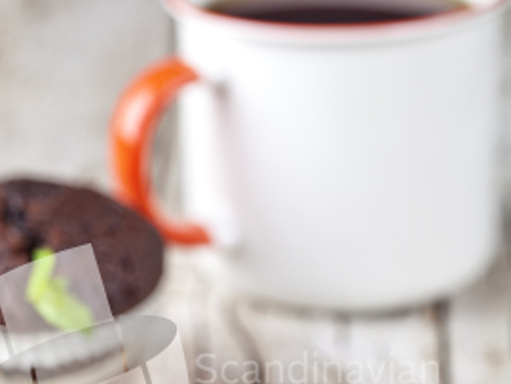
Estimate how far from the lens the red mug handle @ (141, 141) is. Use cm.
about 51.8 centimeters

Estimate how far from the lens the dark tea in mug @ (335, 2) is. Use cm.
about 52.4 centimeters

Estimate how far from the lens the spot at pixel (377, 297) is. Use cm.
about 53.3 centimeters

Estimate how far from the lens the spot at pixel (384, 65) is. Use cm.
about 49.6 centimeters

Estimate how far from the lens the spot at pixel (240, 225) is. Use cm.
about 52.9 centimeters

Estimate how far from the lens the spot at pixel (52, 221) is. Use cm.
about 48.7 centimeters

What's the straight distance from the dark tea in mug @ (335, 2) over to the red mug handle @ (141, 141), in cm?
about 6.8 centimeters

